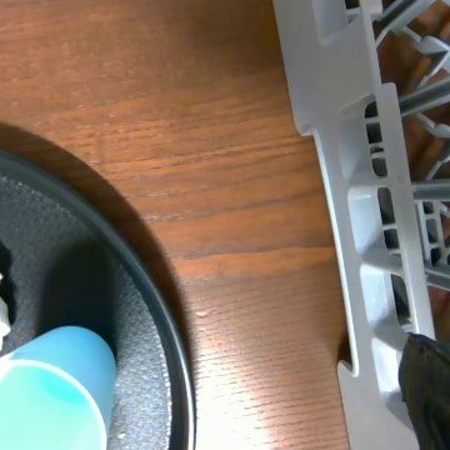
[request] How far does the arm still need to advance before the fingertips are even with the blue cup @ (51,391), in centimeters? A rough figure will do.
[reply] 12
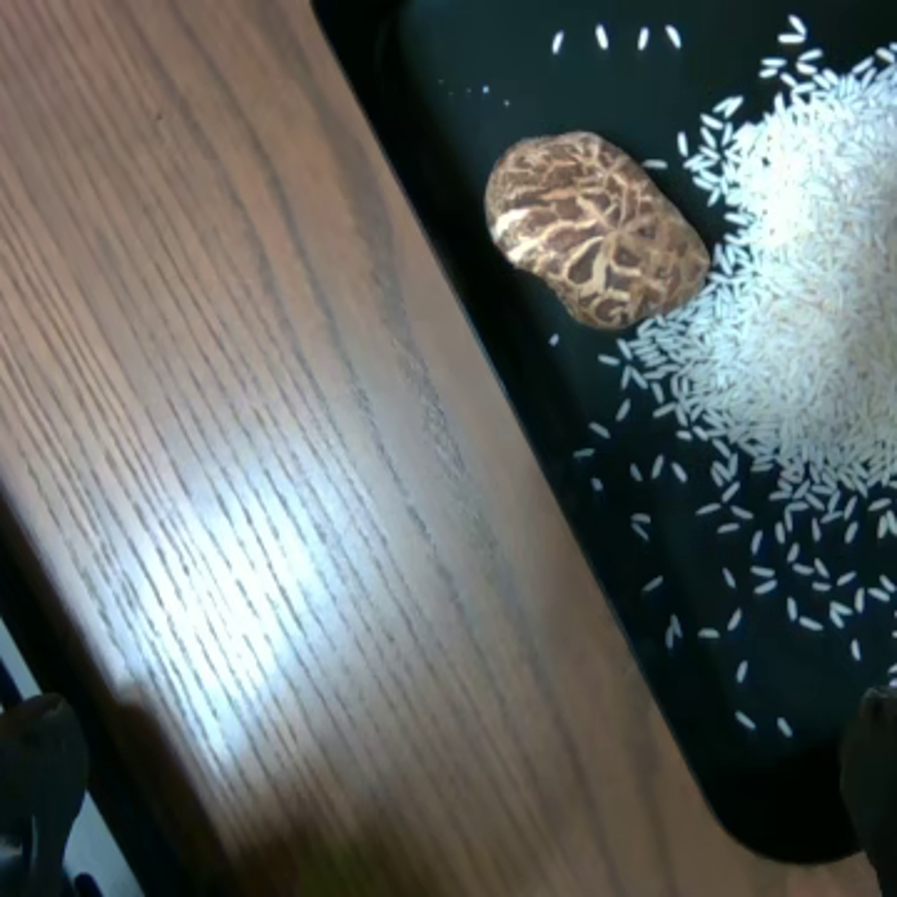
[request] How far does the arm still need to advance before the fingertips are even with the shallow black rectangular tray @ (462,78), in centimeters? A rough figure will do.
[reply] 19
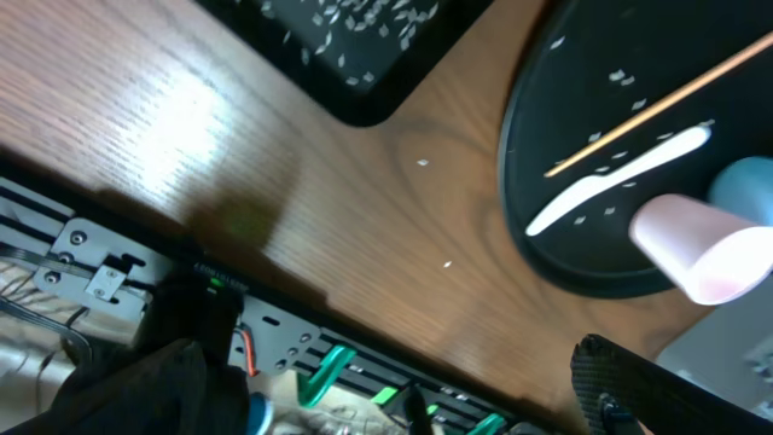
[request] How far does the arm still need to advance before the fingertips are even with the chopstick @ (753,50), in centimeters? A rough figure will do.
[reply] 27
